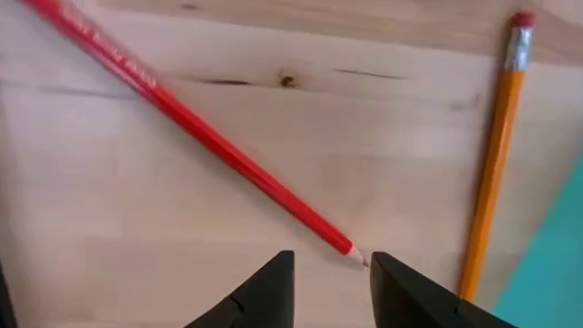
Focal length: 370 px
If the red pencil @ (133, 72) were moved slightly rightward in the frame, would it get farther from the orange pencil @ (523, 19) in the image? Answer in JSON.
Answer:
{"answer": "no"}
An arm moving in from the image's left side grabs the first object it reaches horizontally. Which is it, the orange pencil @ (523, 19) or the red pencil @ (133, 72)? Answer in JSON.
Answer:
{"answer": "the red pencil"}
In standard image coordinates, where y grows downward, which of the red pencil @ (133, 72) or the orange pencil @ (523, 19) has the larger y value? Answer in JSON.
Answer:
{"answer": "the red pencil"}
